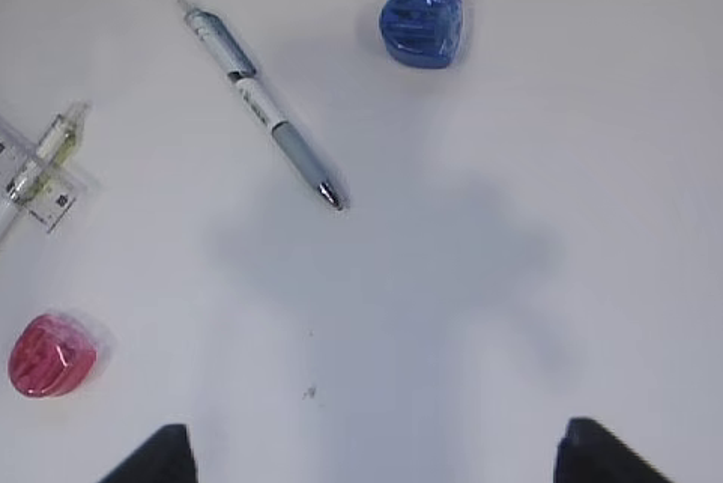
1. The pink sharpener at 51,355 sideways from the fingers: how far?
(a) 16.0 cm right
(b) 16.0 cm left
b
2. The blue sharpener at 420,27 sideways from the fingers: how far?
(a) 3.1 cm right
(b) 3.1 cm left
a
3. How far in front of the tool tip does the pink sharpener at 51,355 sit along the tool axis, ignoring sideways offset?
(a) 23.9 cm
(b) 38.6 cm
a
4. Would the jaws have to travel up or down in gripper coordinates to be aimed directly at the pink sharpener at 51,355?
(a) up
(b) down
b
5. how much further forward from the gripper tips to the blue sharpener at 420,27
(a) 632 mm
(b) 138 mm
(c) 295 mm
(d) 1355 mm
c
